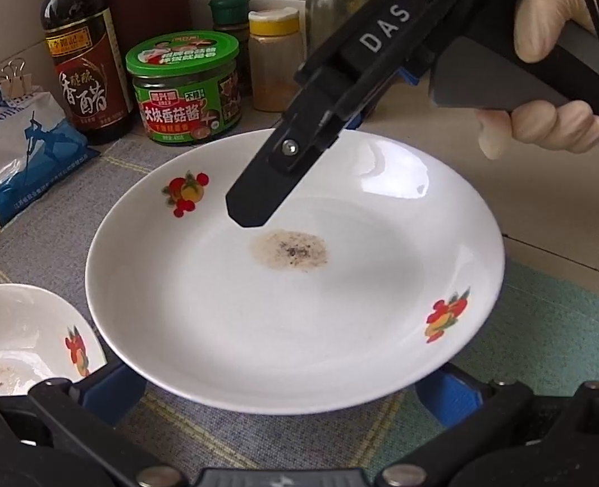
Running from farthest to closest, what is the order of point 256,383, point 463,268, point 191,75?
1. point 191,75
2. point 463,268
3. point 256,383

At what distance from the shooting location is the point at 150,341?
13.4cm

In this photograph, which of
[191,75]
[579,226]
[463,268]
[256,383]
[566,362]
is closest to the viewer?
[256,383]

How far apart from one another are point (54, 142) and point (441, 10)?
1.061 feet

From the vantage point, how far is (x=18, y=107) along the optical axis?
30.2 centimetres

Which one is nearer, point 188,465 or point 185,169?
point 188,465

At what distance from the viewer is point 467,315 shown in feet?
0.429

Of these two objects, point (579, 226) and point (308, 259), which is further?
point (579, 226)

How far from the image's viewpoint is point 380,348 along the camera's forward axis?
0.146m

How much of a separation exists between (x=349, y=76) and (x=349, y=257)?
9.4 cm

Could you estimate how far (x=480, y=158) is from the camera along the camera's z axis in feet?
1.084

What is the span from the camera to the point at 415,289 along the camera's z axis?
166 millimetres

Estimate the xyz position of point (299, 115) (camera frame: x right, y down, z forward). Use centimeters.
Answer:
(0.0, -3.9, 12.4)

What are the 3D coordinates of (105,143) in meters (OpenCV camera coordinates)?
(-0.190, -0.100, 0.374)

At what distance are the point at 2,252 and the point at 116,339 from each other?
0.223m

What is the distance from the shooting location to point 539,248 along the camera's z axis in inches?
9.90

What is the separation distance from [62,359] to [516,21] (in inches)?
10.38

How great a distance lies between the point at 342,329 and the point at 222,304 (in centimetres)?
4.9

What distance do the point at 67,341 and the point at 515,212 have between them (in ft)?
0.984

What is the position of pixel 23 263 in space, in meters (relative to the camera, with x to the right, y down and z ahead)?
(-0.198, 0.013, 0.254)

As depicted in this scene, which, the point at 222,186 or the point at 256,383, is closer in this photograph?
the point at 256,383

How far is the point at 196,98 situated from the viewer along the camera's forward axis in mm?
327

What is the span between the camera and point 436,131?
0.364 m
